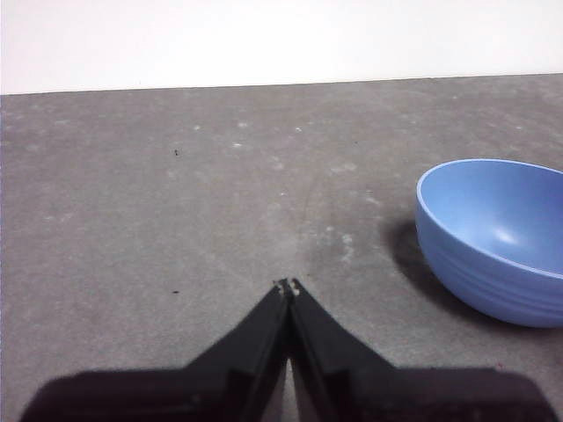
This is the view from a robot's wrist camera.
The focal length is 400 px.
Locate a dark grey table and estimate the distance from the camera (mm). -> <177, 194>, 417 mm
